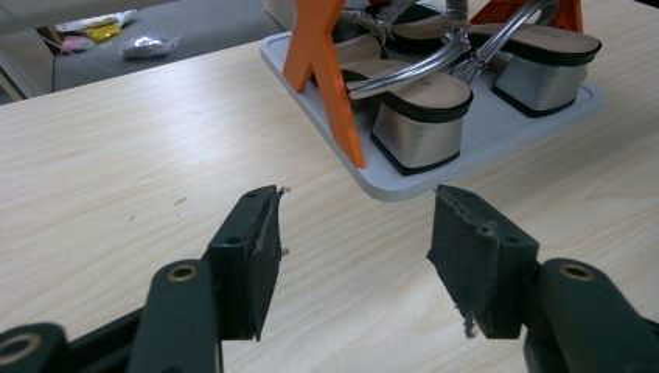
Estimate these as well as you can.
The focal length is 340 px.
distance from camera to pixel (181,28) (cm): 193.6
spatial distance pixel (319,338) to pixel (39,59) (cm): 201.2
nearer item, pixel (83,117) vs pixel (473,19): pixel (83,117)
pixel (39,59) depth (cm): 153.8
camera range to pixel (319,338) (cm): 17.8
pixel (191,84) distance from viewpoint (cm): 34.0
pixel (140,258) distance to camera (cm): 21.0
